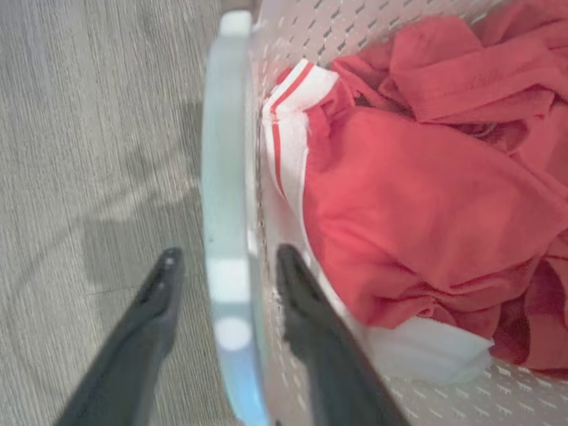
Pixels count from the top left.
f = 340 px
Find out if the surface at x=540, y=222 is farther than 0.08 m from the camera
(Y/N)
Y
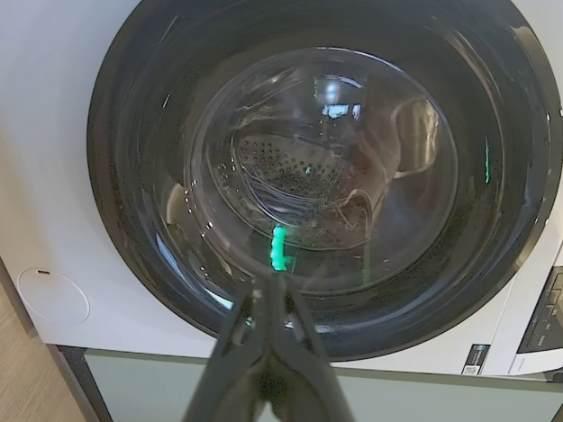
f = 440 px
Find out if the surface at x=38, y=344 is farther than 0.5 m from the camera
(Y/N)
Y
